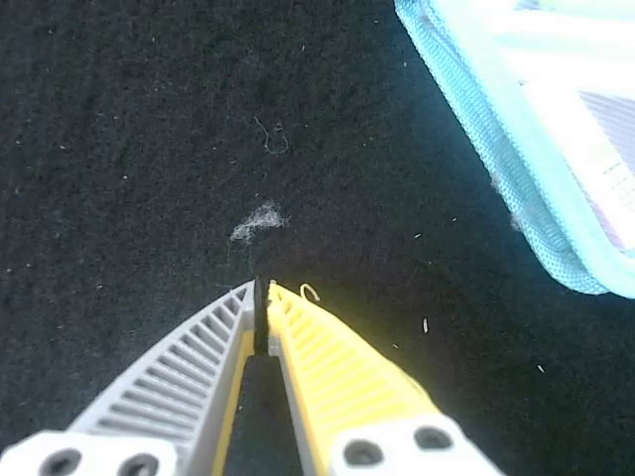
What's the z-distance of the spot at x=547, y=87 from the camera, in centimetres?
17.6 centimetres
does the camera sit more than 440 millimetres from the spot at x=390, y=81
no
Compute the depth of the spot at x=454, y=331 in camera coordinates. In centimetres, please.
18.1 centimetres
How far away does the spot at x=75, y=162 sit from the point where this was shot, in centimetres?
17.9 centimetres
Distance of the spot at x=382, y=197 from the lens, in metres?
0.186 metres
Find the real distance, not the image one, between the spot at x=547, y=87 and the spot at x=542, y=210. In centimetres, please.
5.1 centimetres
